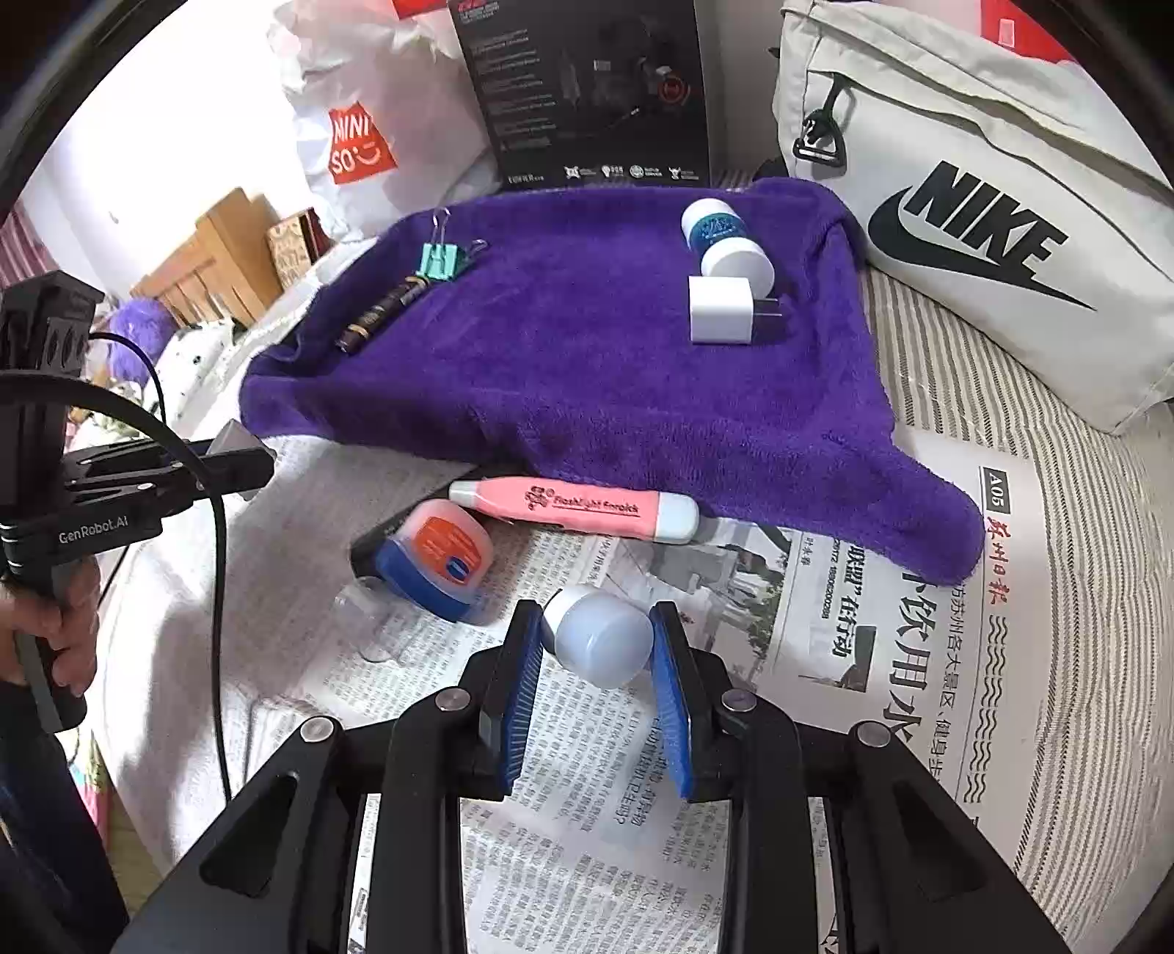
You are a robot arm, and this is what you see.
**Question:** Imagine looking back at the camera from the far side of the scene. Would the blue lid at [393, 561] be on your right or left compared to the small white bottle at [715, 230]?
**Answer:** Right.

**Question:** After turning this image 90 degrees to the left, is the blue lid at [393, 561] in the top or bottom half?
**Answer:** Bottom.

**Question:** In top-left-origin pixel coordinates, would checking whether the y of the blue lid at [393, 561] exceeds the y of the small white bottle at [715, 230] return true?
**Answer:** Yes.

